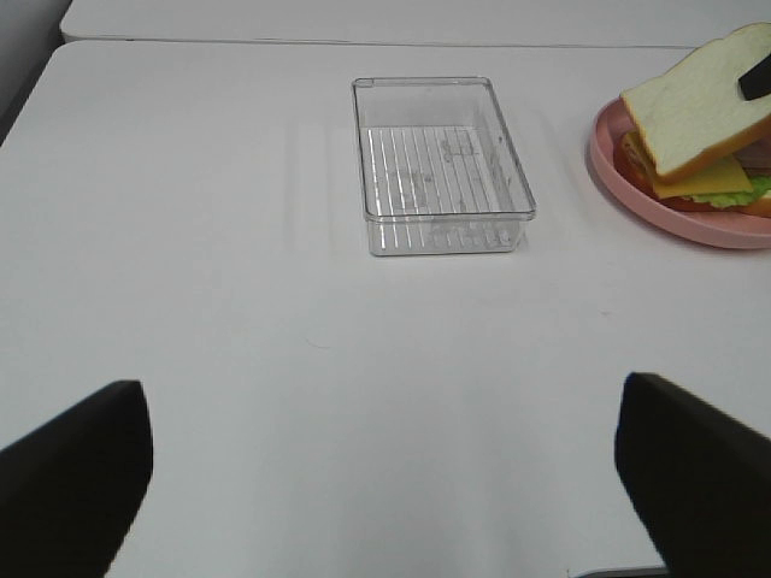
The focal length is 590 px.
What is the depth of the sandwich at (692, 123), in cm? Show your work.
Actual size ≈ 13.6 cm
Edges: (692, 52), (692, 210)
Apparent size = 210 - 52 = 158 px
Depth = focal length * actual size / apparent size = 590 * 13.6 / 158 = 50.8 cm
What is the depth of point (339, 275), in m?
0.47
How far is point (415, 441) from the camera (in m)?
0.38
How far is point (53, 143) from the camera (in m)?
0.55
